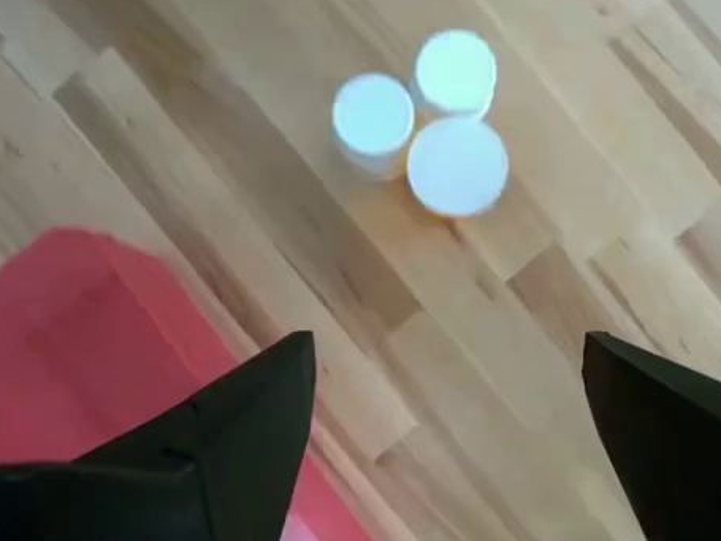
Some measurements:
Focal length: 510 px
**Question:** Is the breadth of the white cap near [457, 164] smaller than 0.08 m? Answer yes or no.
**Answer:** yes

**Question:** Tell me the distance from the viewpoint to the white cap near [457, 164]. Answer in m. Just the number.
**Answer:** 0.228

